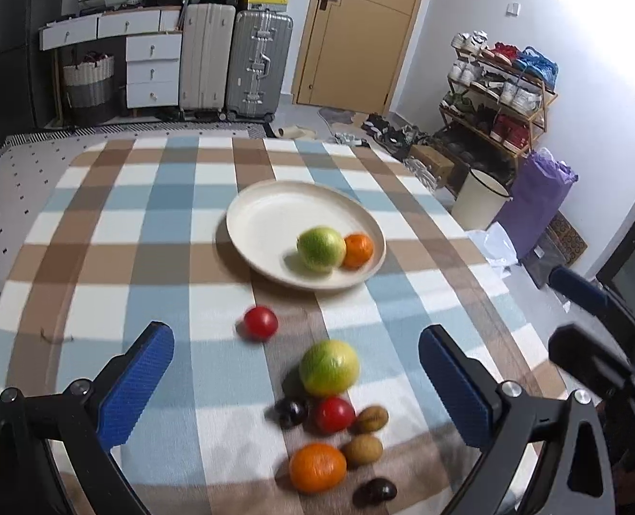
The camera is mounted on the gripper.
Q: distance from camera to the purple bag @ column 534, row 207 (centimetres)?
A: The camera is 111.3cm from the purple bag @ column 534, row 207.
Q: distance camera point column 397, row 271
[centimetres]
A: That's 37.4cm.
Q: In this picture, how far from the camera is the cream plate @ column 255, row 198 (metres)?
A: I'd say 0.385m.
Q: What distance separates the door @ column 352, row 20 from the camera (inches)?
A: Its depth is about 69.4in.
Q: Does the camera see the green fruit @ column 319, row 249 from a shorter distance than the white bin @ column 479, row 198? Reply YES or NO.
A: YES.
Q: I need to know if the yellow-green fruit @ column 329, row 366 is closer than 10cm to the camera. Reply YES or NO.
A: NO.
